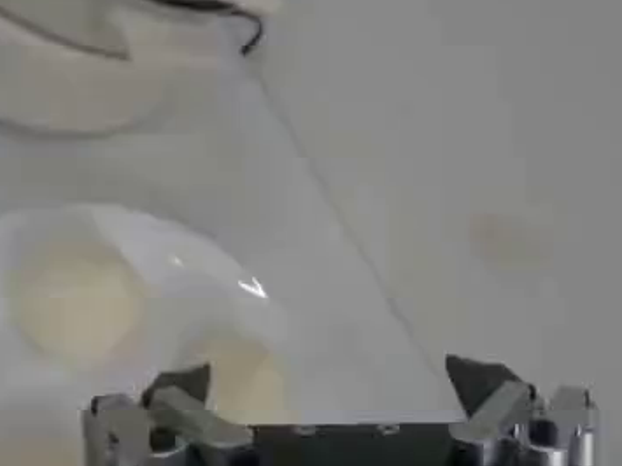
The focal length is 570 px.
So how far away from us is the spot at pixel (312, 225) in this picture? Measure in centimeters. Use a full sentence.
The distance from the camera to the spot at pixel (312, 225) is 60.1 cm.
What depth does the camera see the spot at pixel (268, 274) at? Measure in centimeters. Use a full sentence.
The distance between the camera and the spot at pixel (268, 274) comes out to 51.2 cm.
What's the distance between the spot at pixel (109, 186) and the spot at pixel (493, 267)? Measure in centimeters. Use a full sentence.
Measured point to point, the spot at pixel (109, 186) and the spot at pixel (493, 267) are 35.6 cm apart.
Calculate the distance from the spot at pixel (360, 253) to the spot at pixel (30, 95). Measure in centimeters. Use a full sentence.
The spot at pixel (360, 253) and the spot at pixel (30, 95) are 36.6 cm apart.
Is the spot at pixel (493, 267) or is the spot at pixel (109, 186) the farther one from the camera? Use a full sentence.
Of the spot at pixel (493, 267) and the spot at pixel (109, 186), the more remote from the camera is the spot at pixel (493, 267).
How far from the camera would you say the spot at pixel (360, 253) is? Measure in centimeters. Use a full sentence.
Relative to the camera, the spot at pixel (360, 253) sits at a depth of 63.1 cm.
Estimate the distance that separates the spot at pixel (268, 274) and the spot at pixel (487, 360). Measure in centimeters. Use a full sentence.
Between the spot at pixel (268, 274) and the spot at pixel (487, 360), the distance is 23.6 cm.
